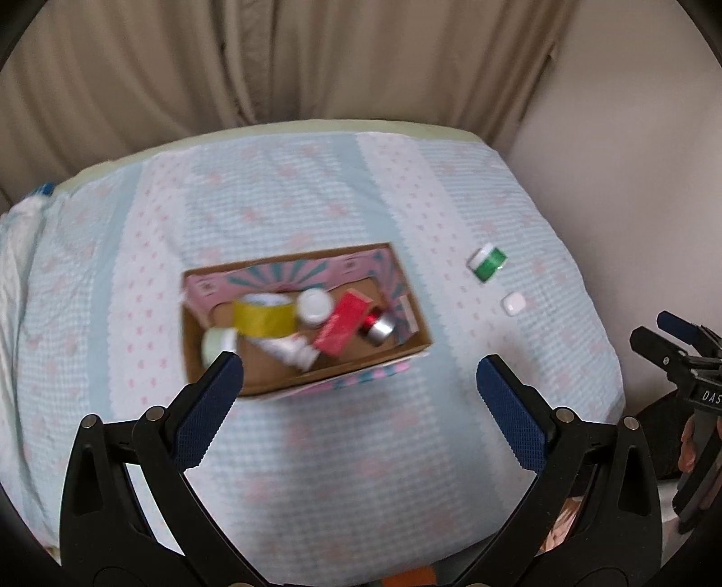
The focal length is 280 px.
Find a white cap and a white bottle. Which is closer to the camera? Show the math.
White cap: pixel (314, 304), depth: about 40.3 cm
White bottle: pixel (294, 351), depth: about 35.9 cm
Compare the depths: 35.9 < 40.3
Answer: white bottle
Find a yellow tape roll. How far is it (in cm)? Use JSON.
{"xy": [259, 314], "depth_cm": 34.3}
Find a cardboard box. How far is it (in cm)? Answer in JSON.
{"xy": [211, 288], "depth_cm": 37.0}
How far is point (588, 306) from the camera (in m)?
0.554
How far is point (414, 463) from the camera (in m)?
0.344
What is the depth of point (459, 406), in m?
0.401
